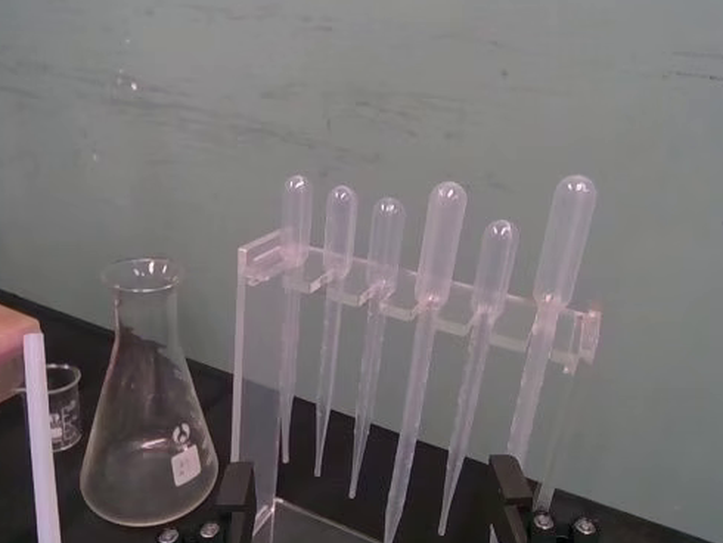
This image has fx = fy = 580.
between the point at column 19, row 275 and the point at column 381, row 0 which is further from camera
point at column 19, row 275

How far does the camera sit from the point at column 207, row 86? Give it in inches. Just the number.
29.3

Between the point at column 233, row 320 and the point at column 19, row 275, what's the distance? Give it in inches. Just the number.
18.8

Quick check: how far is the point at column 407, row 406 from the point at column 207, row 86? Give it in inches. Just the number.
23.9

Camera-to-point at column 233, row 320 range? Give it in inches. Just the number.
33.6

Depth check: is the point at column 710, row 325 in front of the point at column 407, row 406 from the camera's point of view? Return a boolean.
false

